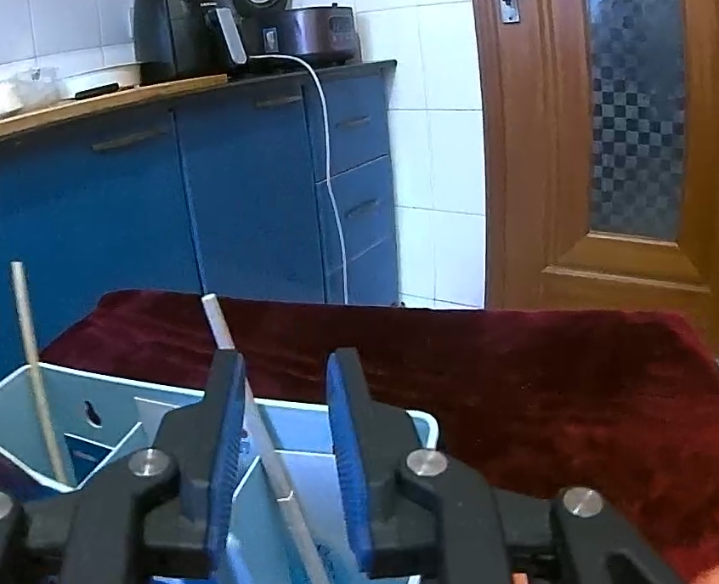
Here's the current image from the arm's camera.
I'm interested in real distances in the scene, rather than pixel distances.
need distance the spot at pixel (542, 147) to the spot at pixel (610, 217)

My estimate is 0.26 metres.

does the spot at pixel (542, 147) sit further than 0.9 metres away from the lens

Yes

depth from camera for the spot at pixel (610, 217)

Roughly 1.25 metres.

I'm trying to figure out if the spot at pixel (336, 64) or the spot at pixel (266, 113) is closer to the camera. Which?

Going with the spot at pixel (266, 113).

